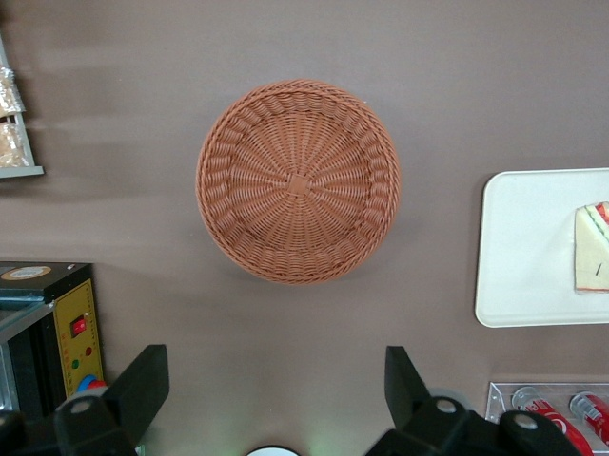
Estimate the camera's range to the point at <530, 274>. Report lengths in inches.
24.2 inches
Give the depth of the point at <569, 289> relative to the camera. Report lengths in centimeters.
62.0 centimeters
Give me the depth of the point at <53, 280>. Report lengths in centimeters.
52.8 centimeters
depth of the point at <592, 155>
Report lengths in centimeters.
57.1 centimeters
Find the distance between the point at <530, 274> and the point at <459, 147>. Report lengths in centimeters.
24.8 centimeters
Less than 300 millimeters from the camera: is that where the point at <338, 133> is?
no
